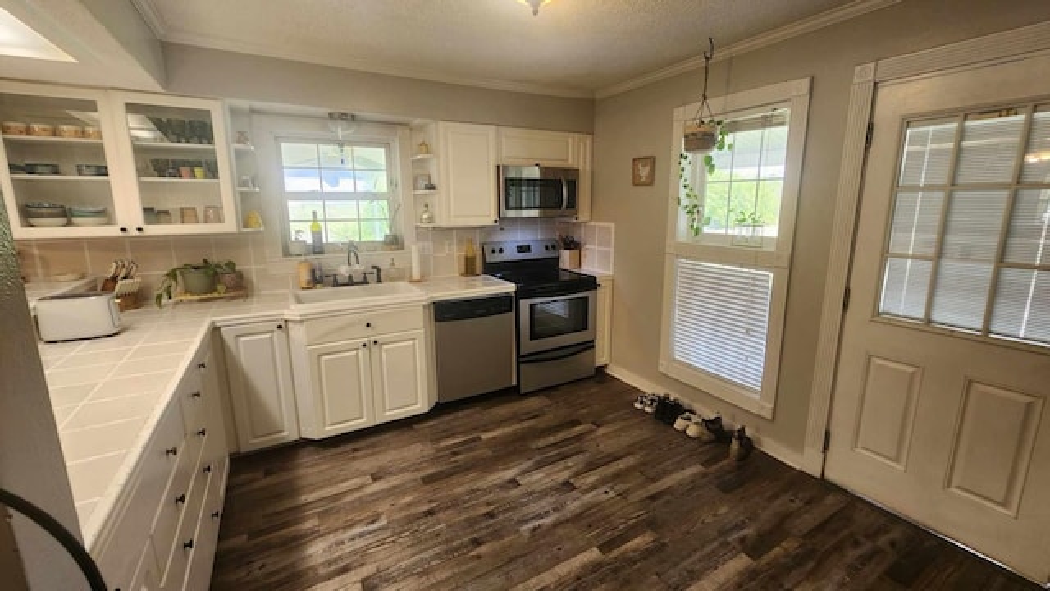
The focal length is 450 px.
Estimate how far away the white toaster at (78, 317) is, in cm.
194.1
